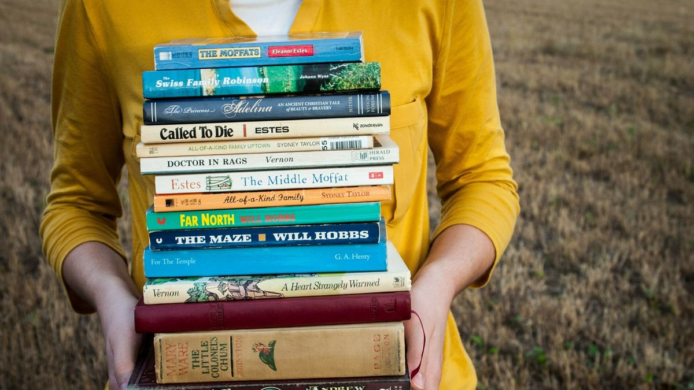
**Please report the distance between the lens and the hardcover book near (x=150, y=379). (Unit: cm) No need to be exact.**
77 cm

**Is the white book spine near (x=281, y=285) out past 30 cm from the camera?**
yep

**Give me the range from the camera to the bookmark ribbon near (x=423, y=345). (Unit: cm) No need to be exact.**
80 cm

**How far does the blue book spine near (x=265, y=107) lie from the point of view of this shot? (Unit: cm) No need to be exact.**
75 cm

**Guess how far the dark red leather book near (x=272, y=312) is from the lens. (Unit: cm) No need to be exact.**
76 cm

